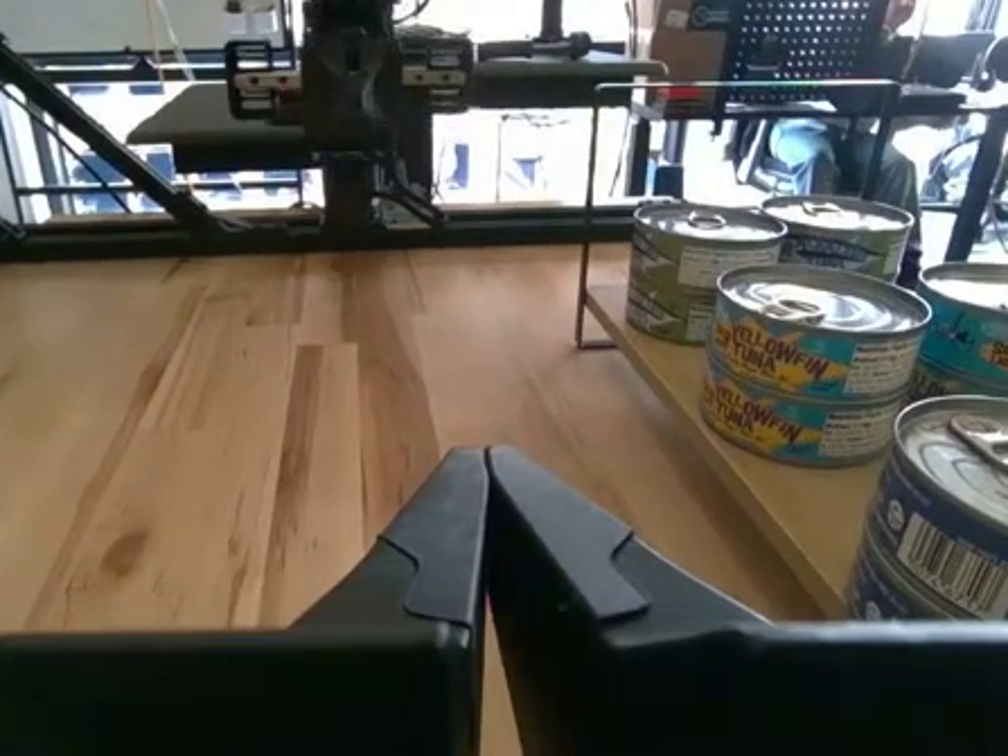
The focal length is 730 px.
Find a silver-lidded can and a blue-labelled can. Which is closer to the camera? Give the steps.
Silver-lidded can: pixel (702, 240), depth ≈ 40.3 cm
Blue-labelled can: pixel (997, 520), depth ≈ 18.2 cm
Comparison: 18.2 < 40.3
Closer: blue-labelled can
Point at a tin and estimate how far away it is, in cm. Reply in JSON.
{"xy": [846, 229], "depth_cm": 41.8}
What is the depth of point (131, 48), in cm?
324.4
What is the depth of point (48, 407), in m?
0.455
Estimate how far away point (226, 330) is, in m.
0.565
